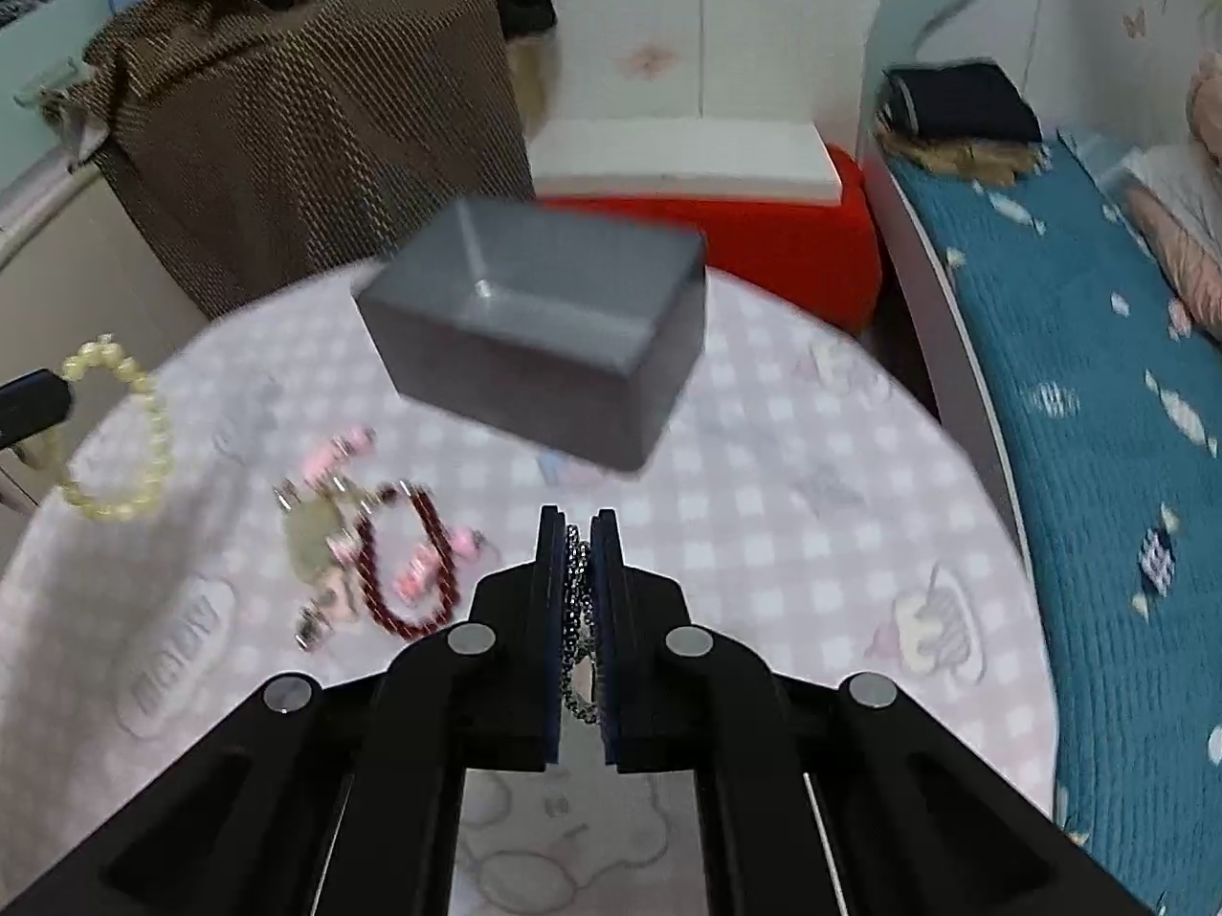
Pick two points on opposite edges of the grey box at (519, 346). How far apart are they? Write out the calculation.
Actual span ≈ 11.3 cm
Edge pixels: (493, 426), (565, 211)
Apparent span = sqrt((565 - 493)^2 + (426 - 211)^2) = 227 px
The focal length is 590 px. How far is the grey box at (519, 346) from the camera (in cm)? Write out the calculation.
Distance from the camera = focal length * actual span / apparent span = 590 * 11.3 / 227 = 29.4 cm
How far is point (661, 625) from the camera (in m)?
0.09
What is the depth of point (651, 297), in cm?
30.2
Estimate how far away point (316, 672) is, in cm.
20.7
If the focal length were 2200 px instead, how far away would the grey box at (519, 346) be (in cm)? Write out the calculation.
Distance from the camera = focal length * actual span / apparent span = 2200 * 11.3 / 227 = 109.5 cm
